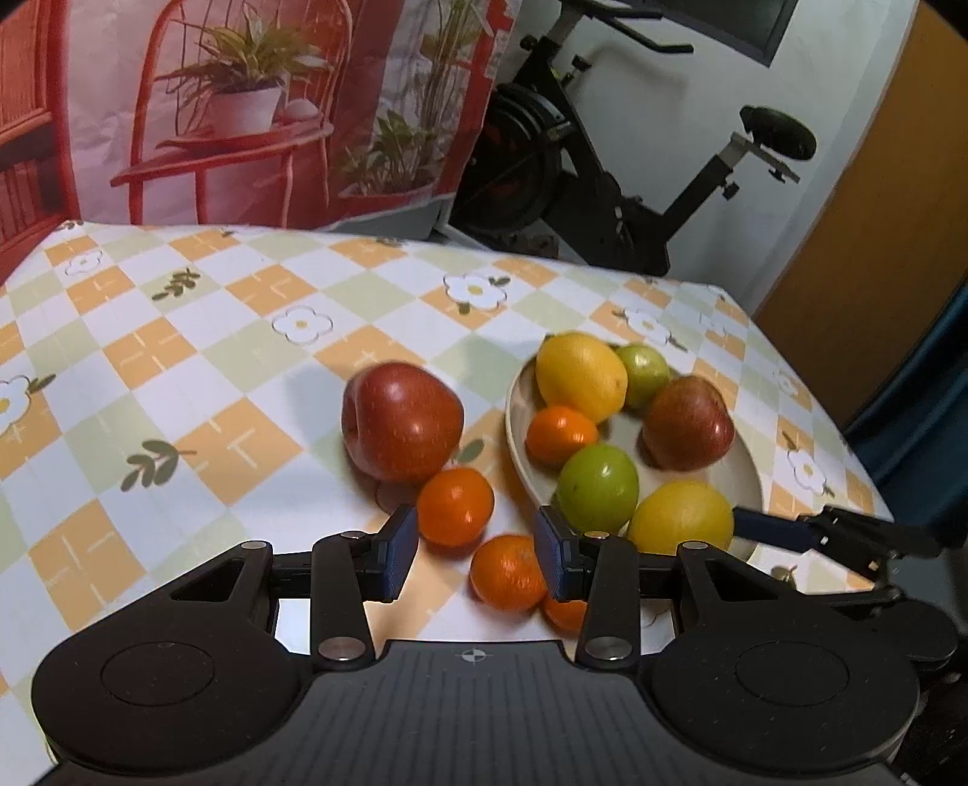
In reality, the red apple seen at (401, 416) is 0.06 m wide.
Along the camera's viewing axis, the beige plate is 0.29 m out.
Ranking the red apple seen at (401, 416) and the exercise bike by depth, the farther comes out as the exercise bike.
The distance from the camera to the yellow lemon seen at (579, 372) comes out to 0.26 m.
